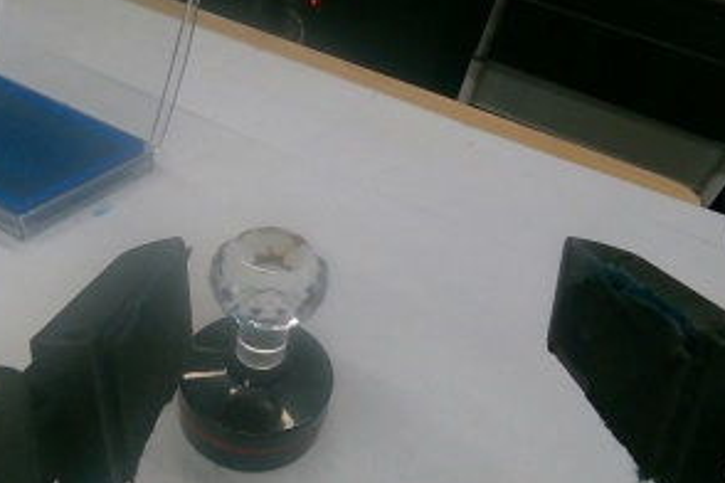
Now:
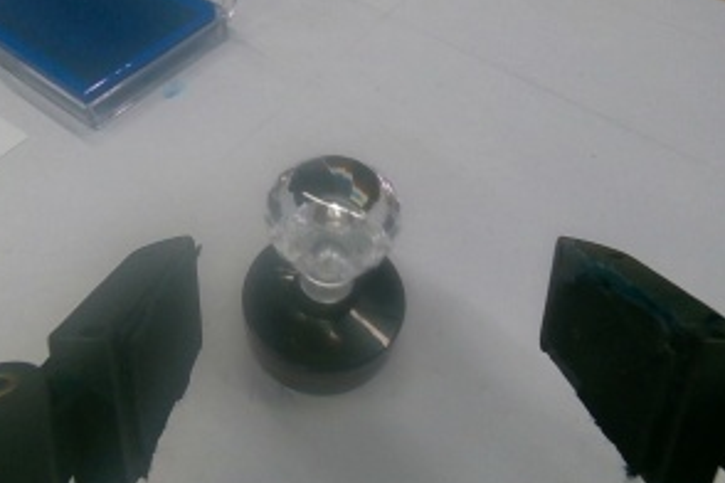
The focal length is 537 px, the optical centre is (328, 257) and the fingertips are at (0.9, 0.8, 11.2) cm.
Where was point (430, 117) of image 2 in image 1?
[338, 233]
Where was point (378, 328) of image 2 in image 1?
[309, 398]
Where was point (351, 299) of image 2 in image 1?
[283, 369]
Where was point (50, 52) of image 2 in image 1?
out of view
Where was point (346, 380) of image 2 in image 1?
[281, 453]
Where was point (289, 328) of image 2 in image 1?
[225, 398]
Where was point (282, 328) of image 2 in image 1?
[218, 398]
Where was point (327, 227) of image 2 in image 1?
[268, 282]
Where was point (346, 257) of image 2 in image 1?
[285, 302]
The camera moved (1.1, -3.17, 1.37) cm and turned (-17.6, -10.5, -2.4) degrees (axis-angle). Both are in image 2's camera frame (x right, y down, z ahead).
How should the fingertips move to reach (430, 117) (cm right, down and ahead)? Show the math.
Same point in image 1: (338, 233)
Lens distortion: small
Without the rotation = (338, 233) rotated by (17.6, 10.5, 2.4) degrees = (447, 60)
Disparity in y = 60 − 117 = -57 px
Pixels from centre = 60 − 257 = -197 px
Depth = (focal length × move down − pixels from centre × move ahead) / disparity = (537 × (-3.17) − (-197) × 1.37) / (-57) = (-1702.29 − (-269.89)) / (-57) = -1432.4 / (-57) = 25.1 cm
Right of the camera = (x − centre x) × depth / focal length = (430 − 328) × 25.1 / 537 = 4.8 cm
Down from the camera = (y − centre y) × depth / focal length = (117 − 257) × 25.1 / 537 = -6.5 cm
Offset = (right, down, depth) − fingertips = (4.8, -6.5, 25.1) − (0.9, 0.8, 11.2) = (3.9, -7.3, 13.9) cm
Between the fingers? no
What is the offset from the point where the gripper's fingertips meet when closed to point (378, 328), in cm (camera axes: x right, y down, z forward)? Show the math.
Same point in image 1: (309, 398)
Lens distortion: small
Without the rotation = (309, 398) rotated by (17.6, 10.5, 2.4) degrees = (405, 231)
Disparity in y = 231 − 328 = -97 px
Pixels from centre = 231 − 257 = -26 px
Depth = (focal length × move down − pixels from centre × move ahead) / disparity = (537 × (-3.17) − (-26) × 1.37) / (-97) = (-1702.29 − (-35.62)) / (-97) = -1666.67 / (-97) = 17.2 cm
Right of the camera = (x − centre x) × depth / focal length = (378 − 328) × 17.2 / 537 = 1.6 cm
Down from the camera = (y − centre y) × depth / focal length = (328 − 257) × 17.2 / 537 = 2.3 cm
Offset = (right, down, depth) − fingertips = (1.6, 2.3, 17.2) − (0.9, 0.8, 11.2) = (0.7, 1.5, 6.0) cm
Between the fingers? no
